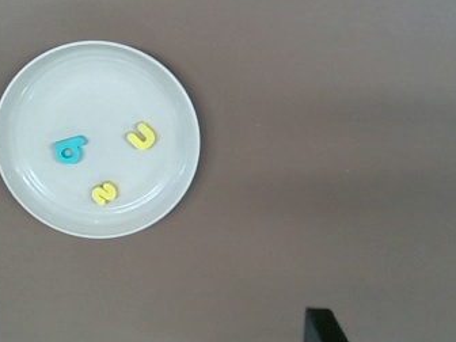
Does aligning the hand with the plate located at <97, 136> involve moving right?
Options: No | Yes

No

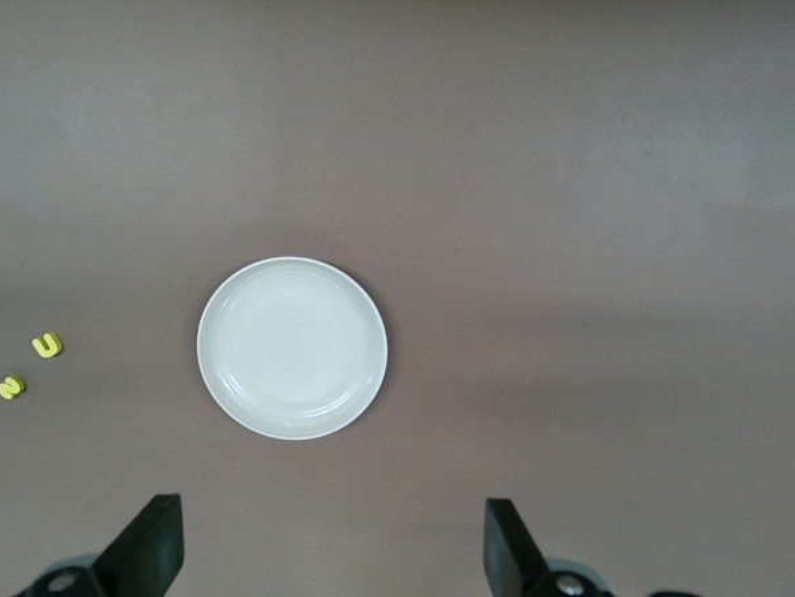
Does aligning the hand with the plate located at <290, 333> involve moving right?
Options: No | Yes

No

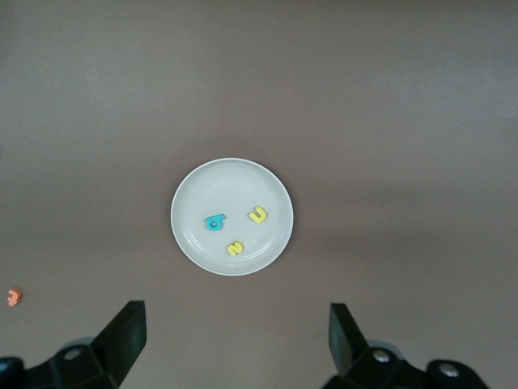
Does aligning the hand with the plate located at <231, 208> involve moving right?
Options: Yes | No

No

